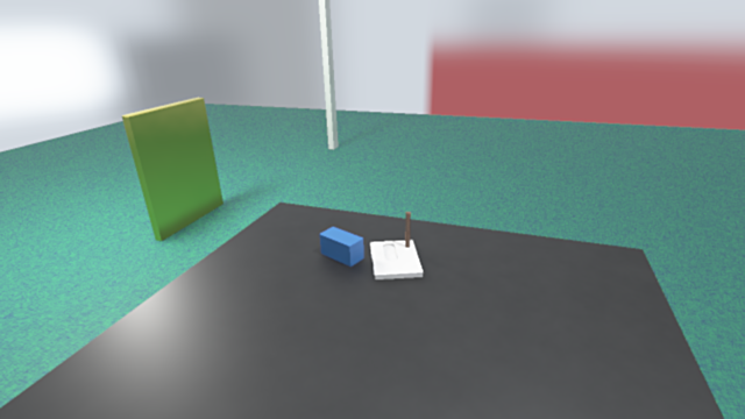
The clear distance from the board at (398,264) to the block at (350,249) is 0.6 inches.
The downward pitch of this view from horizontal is 25 deg.
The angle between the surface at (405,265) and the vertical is 90 deg.
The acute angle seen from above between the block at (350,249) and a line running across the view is 39 deg.
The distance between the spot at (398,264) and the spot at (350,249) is 3.3 inches.
